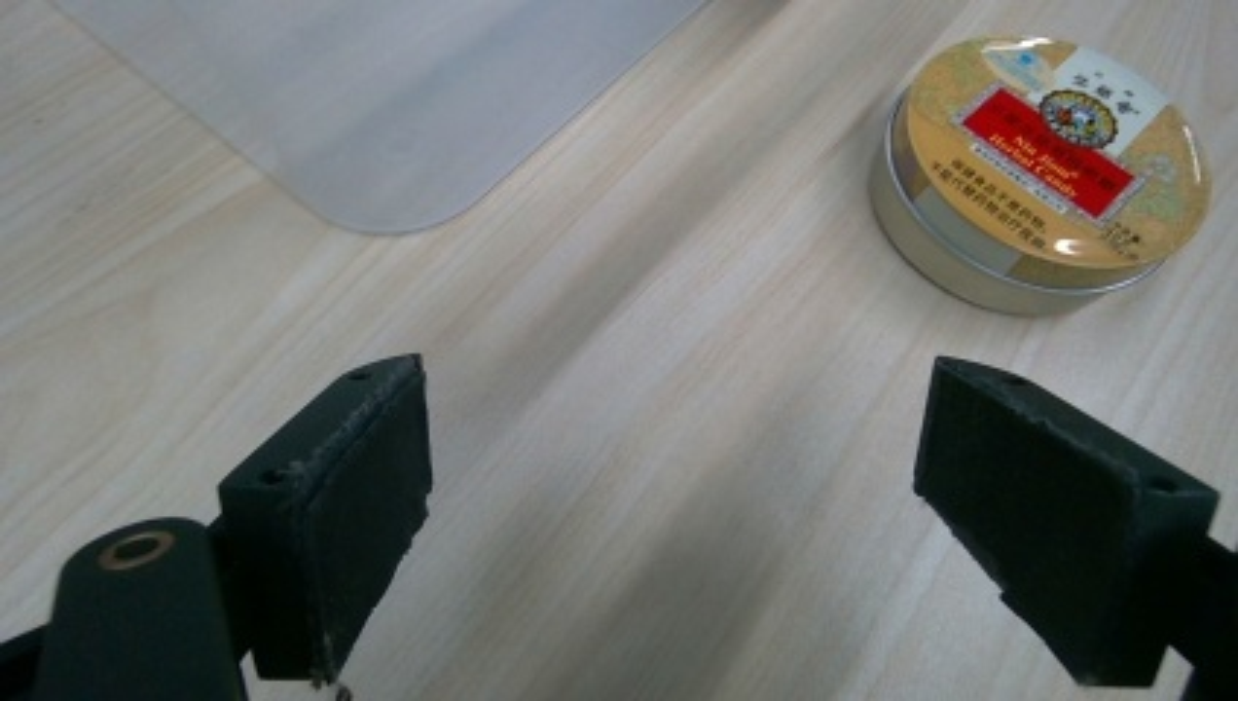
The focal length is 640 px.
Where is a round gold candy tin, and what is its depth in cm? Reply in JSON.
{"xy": [1043, 182], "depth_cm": 14.2}
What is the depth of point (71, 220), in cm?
15.5
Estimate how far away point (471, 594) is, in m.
0.12
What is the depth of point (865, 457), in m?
0.14
